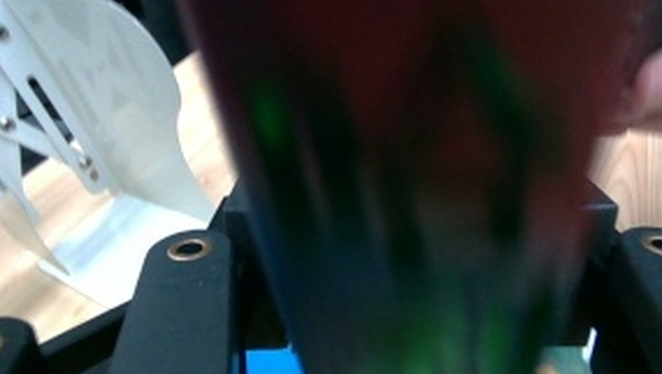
Query: Length of the straight line joining point x=616, y=319 and point x=161, y=5?
Options: 1.490 meters | 2.192 meters | 1.014 meters
Result: 1.490 meters
Query: Point x=56, y=365 and point x=56, y=40: which one is nearer to the camera?
Options: point x=56, y=365 | point x=56, y=40
Result: point x=56, y=365
Query: Depth of point x=161, y=5 from the viewer?
Options: 0.824 meters | 0.293 meters | 1.381 meters | 0.491 meters
Result: 1.381 meters
Query: Of point x=36, y=254 and point x=616, y=319, which sits deeper in the scene?
Options: point x=616, y=319 | point x=36, y=254
Result: point x=36, y=254
Query: Give me the depth of point x=70, y=203.
Options: 0.430 meters | 0.762 meters
Result: 0.430 meters
Query: Along the viewing direction, how far away is point x=625, y=259?
Options: 0.069 meters | 0.048 meters
Result: 0.069 meters
